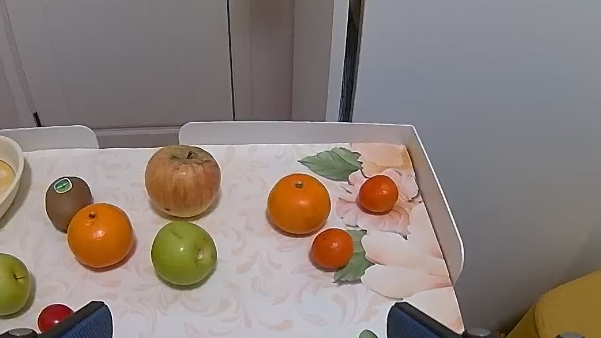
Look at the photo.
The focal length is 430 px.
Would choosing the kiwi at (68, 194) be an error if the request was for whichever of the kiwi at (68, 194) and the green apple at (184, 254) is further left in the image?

No.

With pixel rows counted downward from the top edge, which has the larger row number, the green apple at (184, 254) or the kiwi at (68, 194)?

The green apple.

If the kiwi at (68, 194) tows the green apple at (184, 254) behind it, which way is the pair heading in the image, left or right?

Left.

